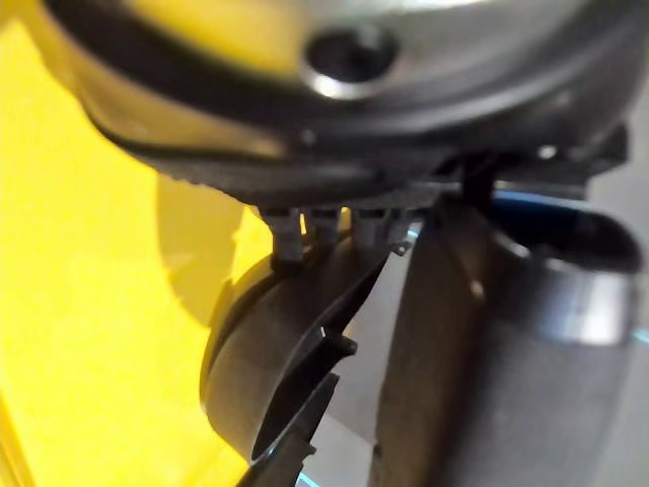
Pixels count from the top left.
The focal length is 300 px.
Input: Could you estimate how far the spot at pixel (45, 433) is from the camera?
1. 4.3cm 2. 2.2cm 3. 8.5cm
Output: 3
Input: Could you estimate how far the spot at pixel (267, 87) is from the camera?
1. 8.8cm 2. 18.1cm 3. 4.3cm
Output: 3
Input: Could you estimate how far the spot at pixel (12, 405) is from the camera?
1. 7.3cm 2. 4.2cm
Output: 1
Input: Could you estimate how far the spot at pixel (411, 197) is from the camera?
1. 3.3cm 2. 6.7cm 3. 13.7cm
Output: 2
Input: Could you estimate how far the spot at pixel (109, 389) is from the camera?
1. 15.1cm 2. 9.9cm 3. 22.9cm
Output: 2
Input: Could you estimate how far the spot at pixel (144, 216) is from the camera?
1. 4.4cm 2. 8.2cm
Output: 2
